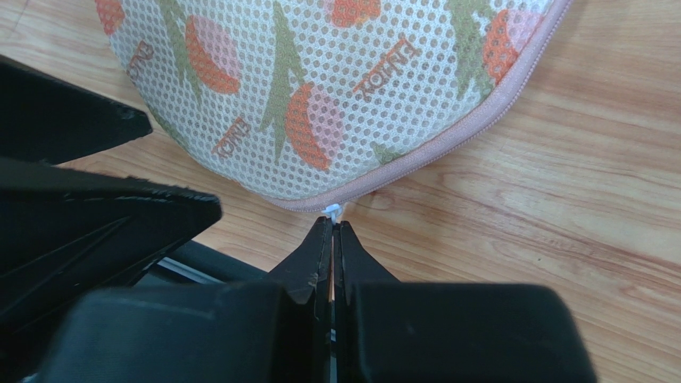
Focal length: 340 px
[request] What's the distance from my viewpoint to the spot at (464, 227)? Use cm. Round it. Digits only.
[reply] 15
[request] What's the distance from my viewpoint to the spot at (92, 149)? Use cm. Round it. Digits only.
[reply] 17
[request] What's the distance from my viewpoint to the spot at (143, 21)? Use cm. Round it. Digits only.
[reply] 13
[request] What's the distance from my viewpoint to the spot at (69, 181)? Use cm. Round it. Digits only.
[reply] 9
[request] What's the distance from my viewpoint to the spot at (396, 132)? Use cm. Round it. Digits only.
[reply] 12
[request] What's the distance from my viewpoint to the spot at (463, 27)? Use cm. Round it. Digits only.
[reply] 10
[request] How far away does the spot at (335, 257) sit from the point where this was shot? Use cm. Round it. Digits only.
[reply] 10
